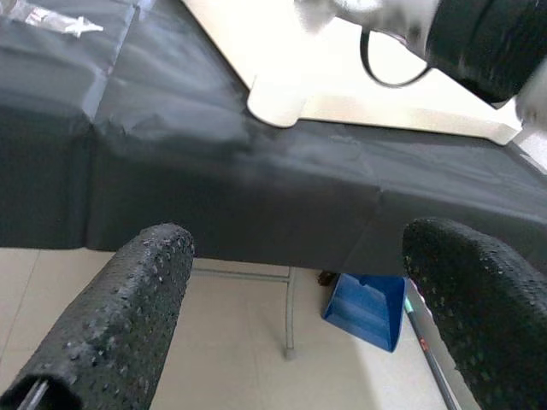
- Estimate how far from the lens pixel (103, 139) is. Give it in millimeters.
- Somewhere near 224mm.
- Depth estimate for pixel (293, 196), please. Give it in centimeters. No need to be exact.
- The depth is 27cm.
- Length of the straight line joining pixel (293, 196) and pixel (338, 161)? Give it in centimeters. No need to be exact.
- It's about 6cm.
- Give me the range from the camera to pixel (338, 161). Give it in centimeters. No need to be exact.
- About 31cm.
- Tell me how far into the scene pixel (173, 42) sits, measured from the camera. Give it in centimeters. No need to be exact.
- Its depth is about 37cm.
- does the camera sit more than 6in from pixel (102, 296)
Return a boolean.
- false
